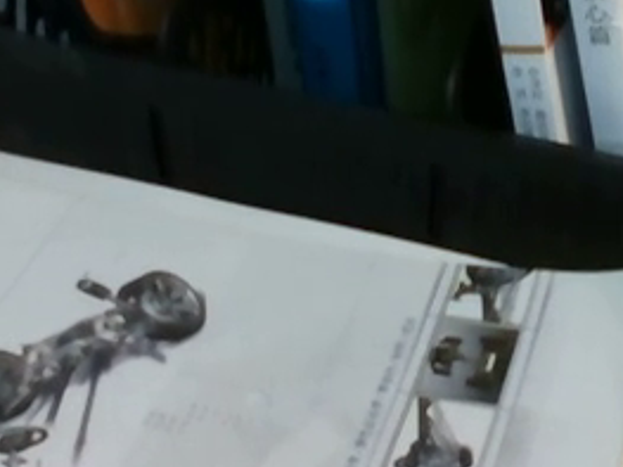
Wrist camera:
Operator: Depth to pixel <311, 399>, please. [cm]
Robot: ~34.0 cm
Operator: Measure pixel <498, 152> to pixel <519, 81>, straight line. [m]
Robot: ~0.020 m
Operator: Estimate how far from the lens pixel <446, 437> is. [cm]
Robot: ~32.9 cm
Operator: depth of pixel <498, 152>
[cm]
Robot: ~36.7 cm
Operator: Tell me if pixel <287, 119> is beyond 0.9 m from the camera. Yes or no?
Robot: No
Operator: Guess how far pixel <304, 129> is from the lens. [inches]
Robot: ~15.1 in
